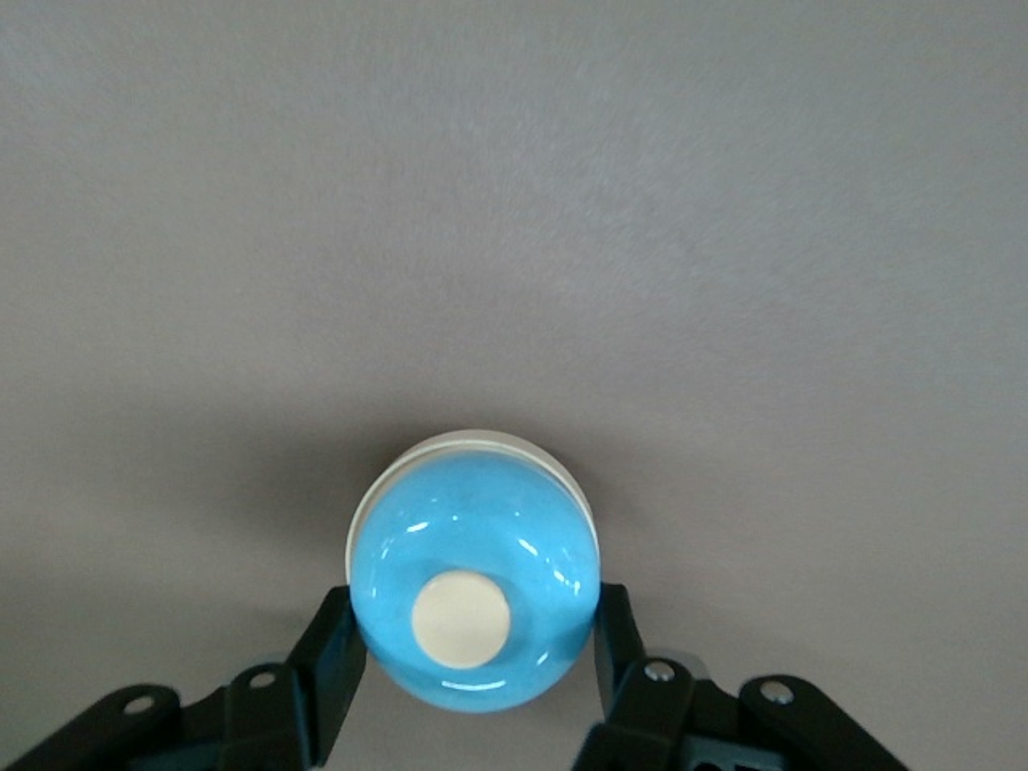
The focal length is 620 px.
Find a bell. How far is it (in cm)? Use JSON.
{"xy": [474, 590], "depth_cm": 12.5}
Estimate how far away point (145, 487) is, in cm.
16.9
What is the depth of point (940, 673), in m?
0.171
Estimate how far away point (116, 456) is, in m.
0.168
